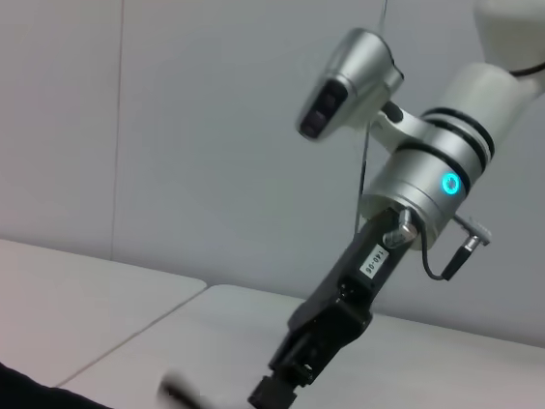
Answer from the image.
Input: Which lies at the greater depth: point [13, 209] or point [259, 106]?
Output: point [13, 209]
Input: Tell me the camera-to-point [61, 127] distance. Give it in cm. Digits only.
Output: 89.4
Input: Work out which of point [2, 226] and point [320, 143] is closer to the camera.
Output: point [320, 143]
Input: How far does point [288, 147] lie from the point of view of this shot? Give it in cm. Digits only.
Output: 80.3
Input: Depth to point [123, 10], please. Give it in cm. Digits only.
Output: 83.6
